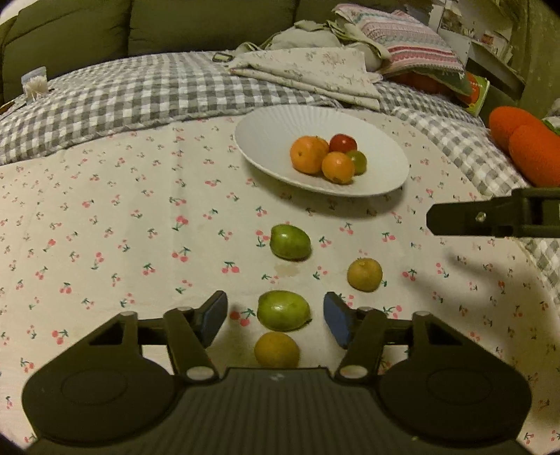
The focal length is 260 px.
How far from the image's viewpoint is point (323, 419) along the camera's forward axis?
0.04 m

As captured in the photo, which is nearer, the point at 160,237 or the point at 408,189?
the point at 160,237

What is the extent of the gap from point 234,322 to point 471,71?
1699mm

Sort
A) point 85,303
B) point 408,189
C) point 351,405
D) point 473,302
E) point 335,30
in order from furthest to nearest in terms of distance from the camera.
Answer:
point 335,30, point 408,189, point 473,302, point 85,303, point 351,405

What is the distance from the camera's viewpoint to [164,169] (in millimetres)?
281

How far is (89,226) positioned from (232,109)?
0.28 meters

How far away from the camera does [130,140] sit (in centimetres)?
32.3

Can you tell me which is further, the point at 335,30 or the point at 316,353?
the point at 335,30

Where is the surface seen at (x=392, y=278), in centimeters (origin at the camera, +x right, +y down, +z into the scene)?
(10.2, 3.8, 21.2)

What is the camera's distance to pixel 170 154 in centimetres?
30.0

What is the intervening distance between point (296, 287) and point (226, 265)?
0.06 meters

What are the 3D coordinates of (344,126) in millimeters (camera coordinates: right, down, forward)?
(99, -159, 350)

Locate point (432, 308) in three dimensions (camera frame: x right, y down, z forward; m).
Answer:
(0.136, 0.064, 0.193)

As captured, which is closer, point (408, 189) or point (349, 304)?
point (349, 304)

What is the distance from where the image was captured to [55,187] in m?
0.25

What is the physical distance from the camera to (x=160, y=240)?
21.5cm

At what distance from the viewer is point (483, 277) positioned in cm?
21.5

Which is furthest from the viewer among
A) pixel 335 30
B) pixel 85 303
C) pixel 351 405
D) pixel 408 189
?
pixel 335 30

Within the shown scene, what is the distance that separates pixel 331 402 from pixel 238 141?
0.26 meters

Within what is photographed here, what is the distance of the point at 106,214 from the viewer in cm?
22.8

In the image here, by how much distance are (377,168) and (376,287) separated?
6.36 inches

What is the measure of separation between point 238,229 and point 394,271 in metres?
0.15

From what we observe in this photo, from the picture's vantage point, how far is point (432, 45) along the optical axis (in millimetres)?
487
